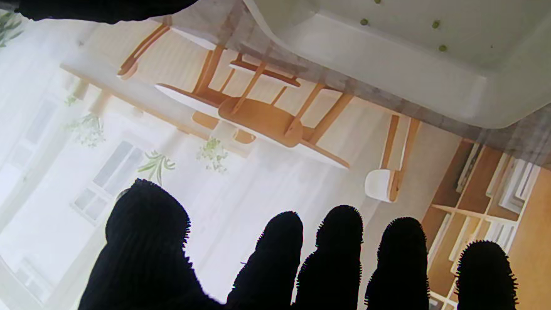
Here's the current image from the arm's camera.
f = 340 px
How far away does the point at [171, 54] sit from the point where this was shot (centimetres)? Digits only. 71.5
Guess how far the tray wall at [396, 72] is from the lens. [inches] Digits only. 12.0
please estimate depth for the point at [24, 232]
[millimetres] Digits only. 661
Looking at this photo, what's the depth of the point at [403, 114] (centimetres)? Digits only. 52.6
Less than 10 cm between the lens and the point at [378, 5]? No.
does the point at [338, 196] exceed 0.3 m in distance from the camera Yes.
